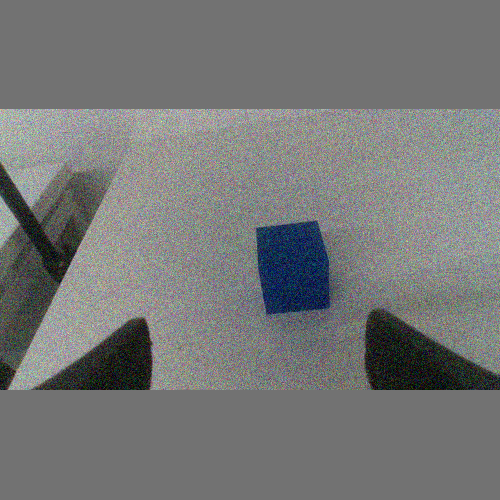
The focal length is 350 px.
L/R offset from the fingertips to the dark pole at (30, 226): 26 centimetres left
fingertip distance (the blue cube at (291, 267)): 12 centimetres
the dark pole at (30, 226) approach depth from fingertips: 30 centimetres
